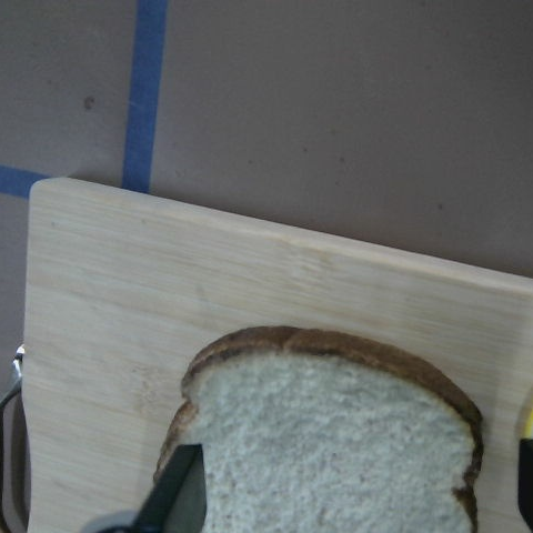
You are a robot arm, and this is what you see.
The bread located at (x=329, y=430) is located 1.7 centimeters from the end effector's fingertips.
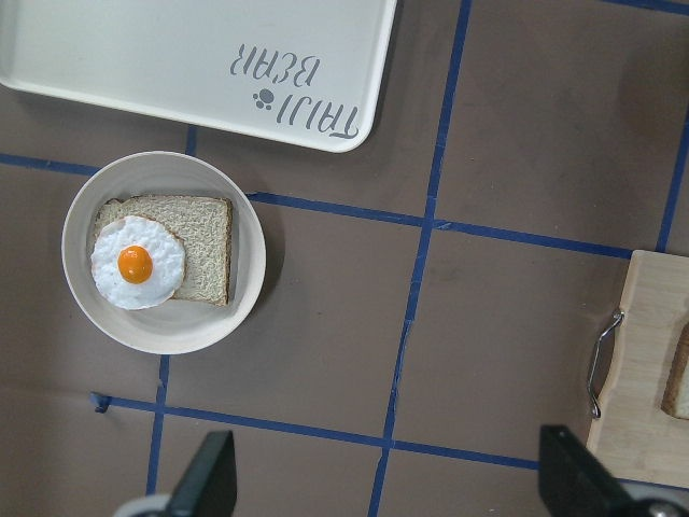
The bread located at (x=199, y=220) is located 37.6 centimeters from the end effector's fingertips.
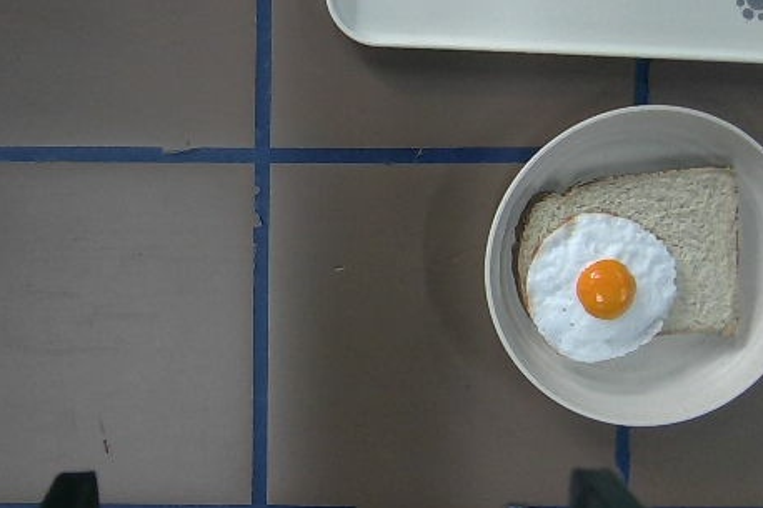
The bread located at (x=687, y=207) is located 40.5 centimeters from the end effector's fingertips.
